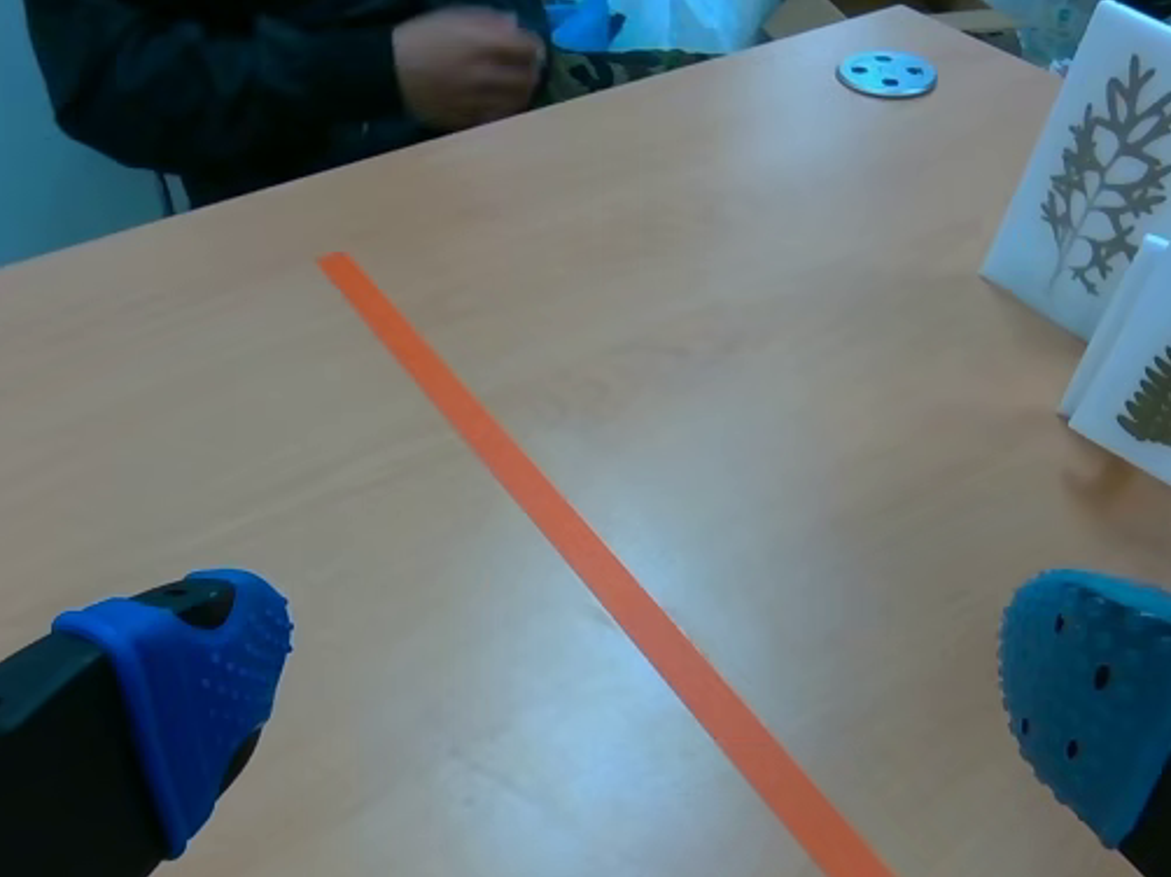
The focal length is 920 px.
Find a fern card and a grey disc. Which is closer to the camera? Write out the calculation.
Fern card: pixel (1153, 117), depth ≈ 43.2 cm
Grey disc: pixel (882, 73), depth ≈ 69.5 cm
Comparison: 43.2 < 69.5
Closer: fern card
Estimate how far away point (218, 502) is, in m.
0.418
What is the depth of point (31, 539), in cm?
40.6
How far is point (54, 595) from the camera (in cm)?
38.7
